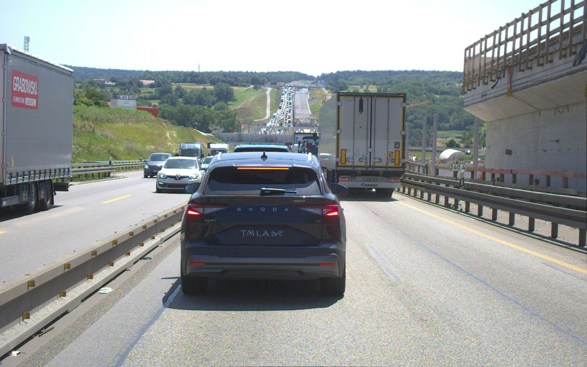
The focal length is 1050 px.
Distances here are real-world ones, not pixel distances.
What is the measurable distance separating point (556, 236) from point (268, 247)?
12688mm

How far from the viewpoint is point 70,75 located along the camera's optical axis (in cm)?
2958

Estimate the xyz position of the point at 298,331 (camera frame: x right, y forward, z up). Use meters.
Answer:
(0.06, 9.35, -1.35)

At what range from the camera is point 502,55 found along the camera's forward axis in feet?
134

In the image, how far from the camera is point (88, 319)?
32.7 ft

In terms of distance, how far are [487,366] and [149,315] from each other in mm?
3683

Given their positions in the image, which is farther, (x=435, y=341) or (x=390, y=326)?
(x=390, y=326)

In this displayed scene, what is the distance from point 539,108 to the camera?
39050 mm

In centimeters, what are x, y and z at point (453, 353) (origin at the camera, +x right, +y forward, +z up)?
(130, 839, -138)

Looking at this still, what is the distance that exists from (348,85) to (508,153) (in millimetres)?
10176

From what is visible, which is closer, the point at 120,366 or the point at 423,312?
the point at 120,366

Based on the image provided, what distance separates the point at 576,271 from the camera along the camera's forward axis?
15.0 metres

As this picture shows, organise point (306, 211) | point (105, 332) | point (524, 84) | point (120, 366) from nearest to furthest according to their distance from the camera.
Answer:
1. point (120, 366)
2. point (105, 332)
3. point (306, 211)
4. point (524, 84)

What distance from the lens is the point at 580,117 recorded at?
34140 mm

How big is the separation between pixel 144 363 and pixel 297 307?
3210mm

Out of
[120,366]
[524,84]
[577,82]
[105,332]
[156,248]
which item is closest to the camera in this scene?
[120,366]

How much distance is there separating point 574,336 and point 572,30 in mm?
22961

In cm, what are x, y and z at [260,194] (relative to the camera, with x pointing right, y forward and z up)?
(-32, 1059, -14)

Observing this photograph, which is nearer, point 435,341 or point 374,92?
point 435,341

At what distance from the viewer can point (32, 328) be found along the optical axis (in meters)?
8.70

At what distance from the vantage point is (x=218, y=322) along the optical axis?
32.2ft

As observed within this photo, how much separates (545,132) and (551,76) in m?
5.74

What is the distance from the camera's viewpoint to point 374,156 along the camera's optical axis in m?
39.1
